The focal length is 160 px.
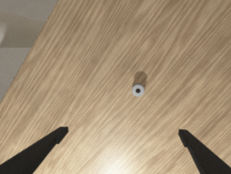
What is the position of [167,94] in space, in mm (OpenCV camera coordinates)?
(98, 14, 298)

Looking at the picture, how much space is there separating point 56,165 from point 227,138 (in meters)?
0.362

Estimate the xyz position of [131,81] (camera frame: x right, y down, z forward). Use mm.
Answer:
(30, -9, 302)

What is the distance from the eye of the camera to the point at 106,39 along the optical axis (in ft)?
0.954

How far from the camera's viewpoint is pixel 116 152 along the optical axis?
341 mm

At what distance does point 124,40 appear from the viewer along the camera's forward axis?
287 millimetres

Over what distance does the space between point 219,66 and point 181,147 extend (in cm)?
17.4

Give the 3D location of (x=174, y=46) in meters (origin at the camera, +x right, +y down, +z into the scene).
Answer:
(0.102, -0.069, 0.278)

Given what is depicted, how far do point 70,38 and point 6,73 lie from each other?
39.36 inches

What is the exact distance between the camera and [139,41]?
0.931 feet

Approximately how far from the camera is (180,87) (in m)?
0.292

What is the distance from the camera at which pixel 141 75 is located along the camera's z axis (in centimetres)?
29.7

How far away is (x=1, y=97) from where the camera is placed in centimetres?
115.2

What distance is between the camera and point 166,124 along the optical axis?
31.2 centimetres

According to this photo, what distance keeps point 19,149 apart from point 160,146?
0.297 meters

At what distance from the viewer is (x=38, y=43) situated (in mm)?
309
